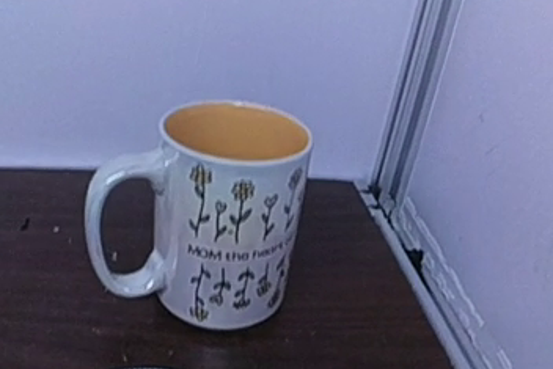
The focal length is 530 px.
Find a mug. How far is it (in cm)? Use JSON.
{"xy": [227, 168], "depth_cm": 25.6}
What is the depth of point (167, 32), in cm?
43.5
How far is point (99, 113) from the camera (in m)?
0.459
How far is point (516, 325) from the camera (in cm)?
38.0
